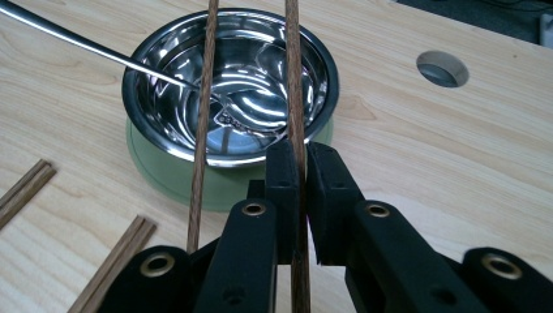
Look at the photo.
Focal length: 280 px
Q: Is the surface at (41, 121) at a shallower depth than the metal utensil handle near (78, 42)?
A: no
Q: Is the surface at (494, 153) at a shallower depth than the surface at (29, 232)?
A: no
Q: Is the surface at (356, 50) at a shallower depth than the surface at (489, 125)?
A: no
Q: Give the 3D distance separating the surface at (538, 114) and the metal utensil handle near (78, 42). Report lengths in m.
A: 0.357
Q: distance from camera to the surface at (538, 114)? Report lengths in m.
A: 0.248
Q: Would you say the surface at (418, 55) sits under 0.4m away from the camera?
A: yes
